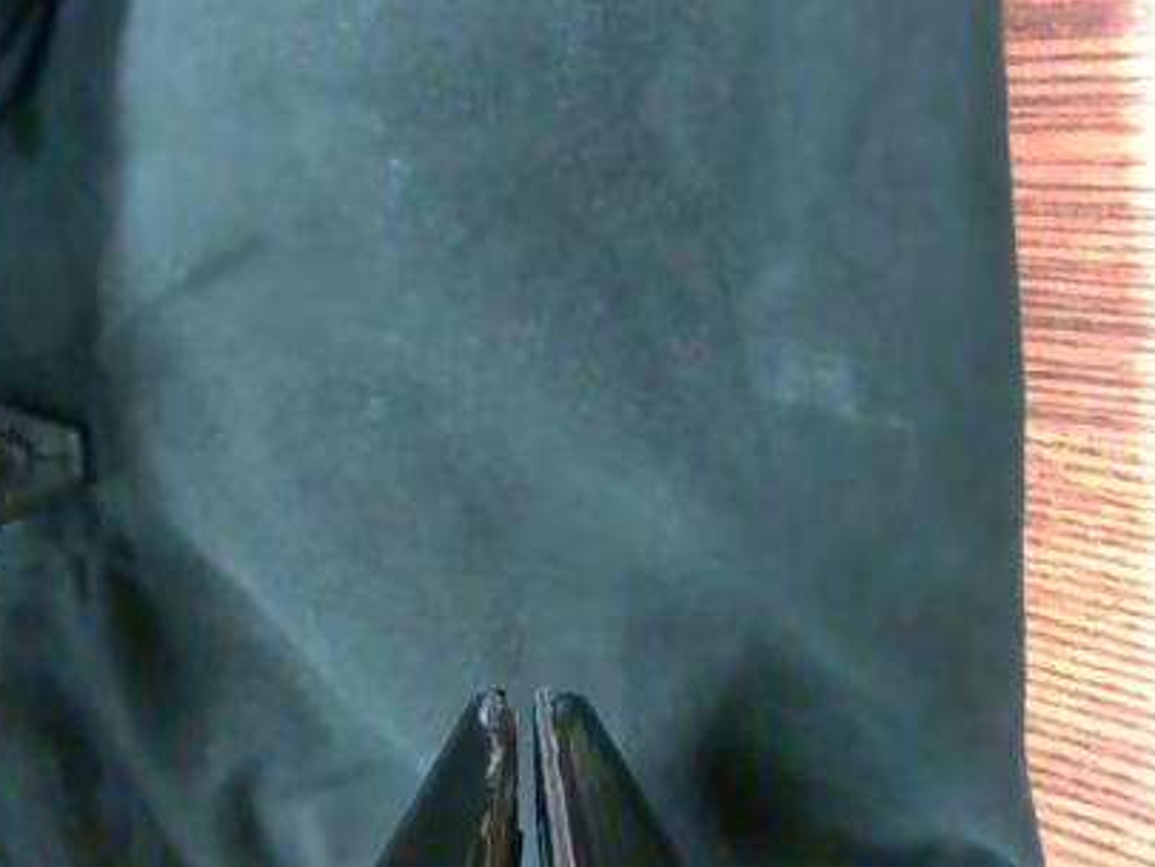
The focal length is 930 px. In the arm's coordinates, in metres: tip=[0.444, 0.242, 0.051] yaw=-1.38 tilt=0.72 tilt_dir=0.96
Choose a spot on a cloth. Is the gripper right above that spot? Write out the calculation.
Cloth: pixel (554, 315)
Spot straight below the gripper: (737, 640)
Offset right in the picture ≈ -0.032 m
Offset up in the picture ≈ 0.053 m
Picture right, in the arm's axes = (cos(yaw), sin(yaw)) = (cos(-1.38), sin(-1.38)) = (0.190, -0.982)
Picture up, in the arm's axes = (-sin(yaw), cos(yaw)) = (0.982, 0.190)
Move = offset right × picture right + offset up × picture up = -0.032 × (0.190, -0.982) + 0.053 × (0.982, 0.190) = (0.046, 0.041) m
Goal = tip + move = (0.444, 0.242) + (0.046, 0.041) = (0.490, 0.283) m
Distance to move = √(0.046² + 0.041²) = 0.062 m
Lined up (within 0.02 m)? 0.062 ≥ 0.02, so no
